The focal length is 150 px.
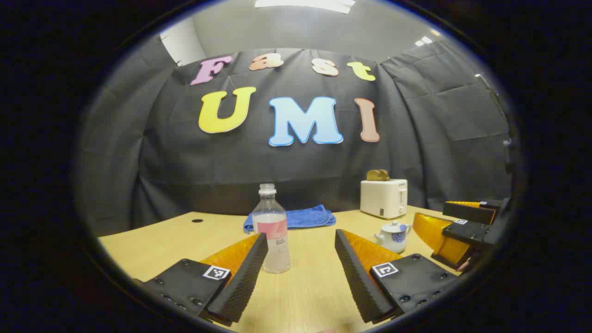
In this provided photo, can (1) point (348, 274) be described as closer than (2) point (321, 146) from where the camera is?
Yes

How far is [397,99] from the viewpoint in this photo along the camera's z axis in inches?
31.07

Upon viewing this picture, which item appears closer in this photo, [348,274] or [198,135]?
[348,274]

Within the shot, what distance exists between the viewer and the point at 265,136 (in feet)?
2.354

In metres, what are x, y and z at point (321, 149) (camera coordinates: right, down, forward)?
(0.130, -0.111, 0.731)

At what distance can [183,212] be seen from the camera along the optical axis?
664mm

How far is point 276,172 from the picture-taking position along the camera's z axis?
71.0 centimetres

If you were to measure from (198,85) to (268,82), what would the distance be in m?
0.532

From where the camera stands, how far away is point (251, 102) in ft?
2.385

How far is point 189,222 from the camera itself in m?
0.514

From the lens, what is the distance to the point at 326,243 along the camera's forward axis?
363mm

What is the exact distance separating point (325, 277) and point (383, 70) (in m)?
1.511

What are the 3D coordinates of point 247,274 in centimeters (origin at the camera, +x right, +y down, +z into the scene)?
(-3.3, 8.1, 7.1)

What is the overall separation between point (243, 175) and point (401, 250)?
0.714 m

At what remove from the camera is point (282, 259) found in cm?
22.9

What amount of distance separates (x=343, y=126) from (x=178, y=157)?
986 millimetres

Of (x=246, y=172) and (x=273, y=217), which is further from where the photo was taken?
(x=246, y=172)

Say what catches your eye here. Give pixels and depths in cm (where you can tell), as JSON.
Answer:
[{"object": "clear water bottle", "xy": [273, 231]}, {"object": "small white teapot", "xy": [392, 236], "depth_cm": 23.9}]
